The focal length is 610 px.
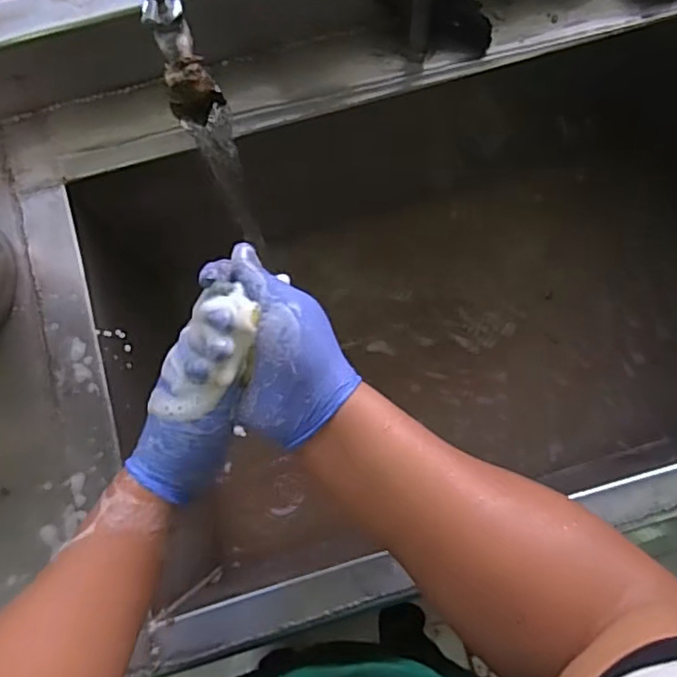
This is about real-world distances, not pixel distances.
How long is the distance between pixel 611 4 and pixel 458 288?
1.385ft

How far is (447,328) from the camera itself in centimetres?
93.2

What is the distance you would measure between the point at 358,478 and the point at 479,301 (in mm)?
591

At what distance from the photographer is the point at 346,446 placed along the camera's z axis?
406mm

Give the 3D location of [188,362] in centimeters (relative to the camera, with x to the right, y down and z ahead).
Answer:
(-10.3, 1.6, 42.5)

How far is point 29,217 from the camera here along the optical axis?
665 mm

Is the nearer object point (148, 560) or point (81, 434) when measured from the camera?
point (148, 560)

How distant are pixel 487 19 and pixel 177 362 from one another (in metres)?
0.516

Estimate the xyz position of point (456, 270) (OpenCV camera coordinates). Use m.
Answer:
(0.186, -0.106, 0.952)

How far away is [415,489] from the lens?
394mm

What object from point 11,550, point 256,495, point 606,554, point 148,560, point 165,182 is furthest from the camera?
point 256,495

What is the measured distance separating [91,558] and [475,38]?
2.058 ft

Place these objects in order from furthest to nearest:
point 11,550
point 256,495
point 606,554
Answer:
point 256,495
point 11,550
point 606,554

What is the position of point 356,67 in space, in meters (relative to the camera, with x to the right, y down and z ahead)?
(0.022, -0.321, 0.713)

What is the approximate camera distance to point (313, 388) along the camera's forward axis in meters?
0.405

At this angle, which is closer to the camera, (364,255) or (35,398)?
(35,398)

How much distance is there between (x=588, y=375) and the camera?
0.917 m

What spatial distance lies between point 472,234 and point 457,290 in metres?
0.093

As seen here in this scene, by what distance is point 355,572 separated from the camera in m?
0.580

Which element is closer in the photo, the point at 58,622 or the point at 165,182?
the point at 58,622

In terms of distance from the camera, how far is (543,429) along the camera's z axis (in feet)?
2.933

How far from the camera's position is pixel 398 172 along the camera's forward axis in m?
0.925

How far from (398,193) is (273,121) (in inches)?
12.14
